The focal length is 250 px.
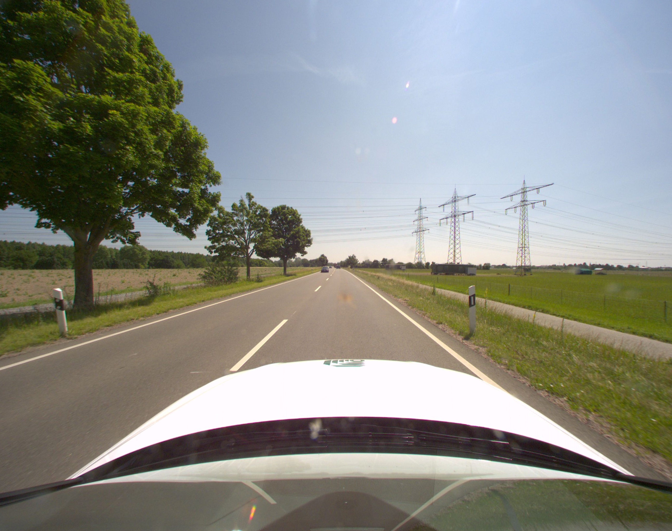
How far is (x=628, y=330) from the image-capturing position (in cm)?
1031

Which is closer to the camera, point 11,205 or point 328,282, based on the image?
point 11,205

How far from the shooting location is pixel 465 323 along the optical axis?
19.5ft

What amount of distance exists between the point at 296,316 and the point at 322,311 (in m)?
1.10

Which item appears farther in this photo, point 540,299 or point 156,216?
point 540,299

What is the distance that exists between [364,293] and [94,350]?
35.7ft

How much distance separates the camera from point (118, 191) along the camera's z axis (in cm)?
661

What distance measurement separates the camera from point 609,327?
36.1 ft

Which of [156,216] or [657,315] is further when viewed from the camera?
[657,315]

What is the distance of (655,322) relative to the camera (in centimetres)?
1139

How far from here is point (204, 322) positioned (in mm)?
6781

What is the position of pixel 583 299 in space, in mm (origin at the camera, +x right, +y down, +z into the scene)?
(17749, 2561, 18397)

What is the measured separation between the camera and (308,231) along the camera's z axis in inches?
1592

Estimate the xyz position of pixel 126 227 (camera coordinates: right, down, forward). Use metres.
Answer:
(-10.27, -1.73, 12.08)

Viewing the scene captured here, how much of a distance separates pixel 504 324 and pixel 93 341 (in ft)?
31.1

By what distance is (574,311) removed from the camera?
1424cm

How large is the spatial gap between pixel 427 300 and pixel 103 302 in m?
12.8

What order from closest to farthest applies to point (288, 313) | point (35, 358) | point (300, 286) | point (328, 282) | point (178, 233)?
point (35, 358), point (288, 313), point (178, 233), point (300, 286), point (328, 282)

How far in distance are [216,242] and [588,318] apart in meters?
25.1

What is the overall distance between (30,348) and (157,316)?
313cm

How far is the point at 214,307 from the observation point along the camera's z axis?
9.36 m

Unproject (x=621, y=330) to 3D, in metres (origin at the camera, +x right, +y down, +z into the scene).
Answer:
(11.66, 2.73, 10.46)

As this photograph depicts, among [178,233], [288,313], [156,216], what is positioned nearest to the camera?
[288,313]
